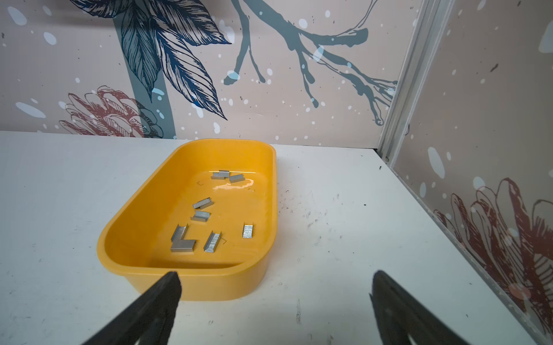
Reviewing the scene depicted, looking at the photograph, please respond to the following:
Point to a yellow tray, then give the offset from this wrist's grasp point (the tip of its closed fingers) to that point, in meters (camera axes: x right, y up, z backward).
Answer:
(191,286), offset (-0.070, -0.043, -0.069)

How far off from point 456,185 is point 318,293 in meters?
0.30

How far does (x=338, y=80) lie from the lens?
462mm

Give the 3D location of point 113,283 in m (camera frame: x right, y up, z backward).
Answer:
(-0.173, -0.114, -0.206)

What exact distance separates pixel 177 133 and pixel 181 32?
0.23 metres

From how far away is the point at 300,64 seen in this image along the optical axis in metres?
0.45

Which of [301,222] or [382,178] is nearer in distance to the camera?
[301,222]

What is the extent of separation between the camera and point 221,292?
0.575 ft

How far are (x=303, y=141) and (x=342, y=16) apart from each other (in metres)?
0.27

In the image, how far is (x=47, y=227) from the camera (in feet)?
0.86

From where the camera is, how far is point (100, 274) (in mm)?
214

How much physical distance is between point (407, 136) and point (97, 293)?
59.2 cm

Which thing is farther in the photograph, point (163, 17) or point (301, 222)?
point (163, 17)

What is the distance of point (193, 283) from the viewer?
0.16m

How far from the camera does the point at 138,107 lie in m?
0.50

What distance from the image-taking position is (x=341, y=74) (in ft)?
1.49

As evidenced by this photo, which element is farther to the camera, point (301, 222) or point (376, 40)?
point (376, 40)

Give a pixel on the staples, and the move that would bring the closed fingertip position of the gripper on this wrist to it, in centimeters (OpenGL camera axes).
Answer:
(212, 241), offset (-7.9, -3.6, -15.2)

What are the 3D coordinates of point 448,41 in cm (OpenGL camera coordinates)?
(31.3, 21.8, -35.1)
